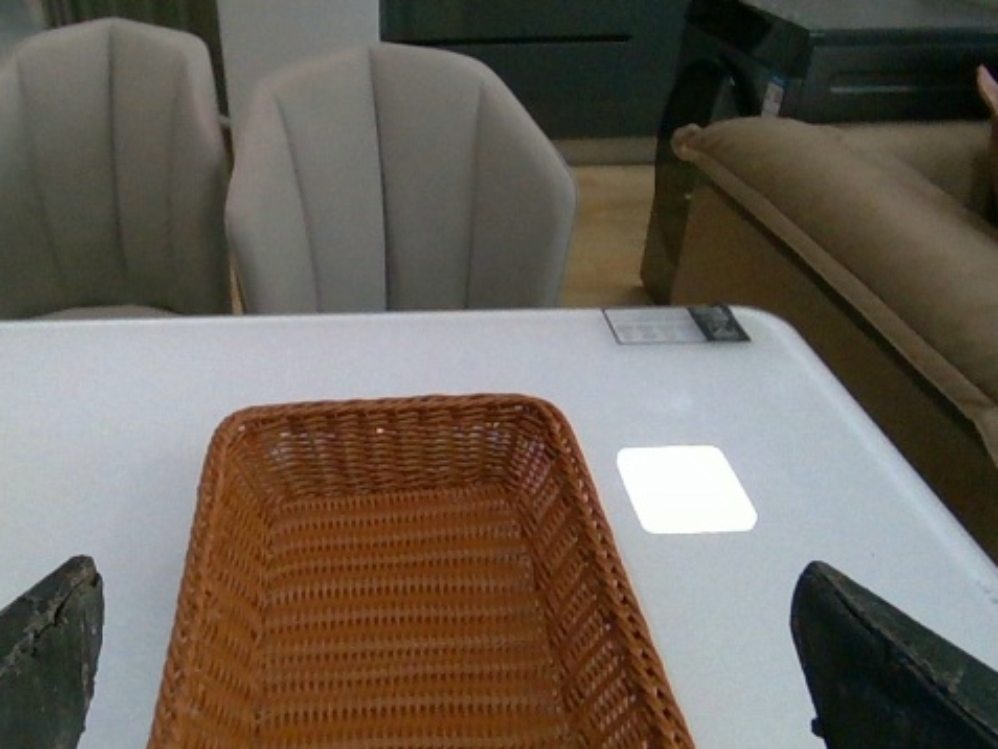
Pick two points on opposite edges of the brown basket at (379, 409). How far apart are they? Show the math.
True span ~ 24.5 cm
Edge pixels: (170, 642), (651, 642)
Span in pixels = 651 - 170 = 481 px
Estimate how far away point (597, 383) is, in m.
0.754
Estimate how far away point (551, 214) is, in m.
1.043
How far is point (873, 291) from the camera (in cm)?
111.2
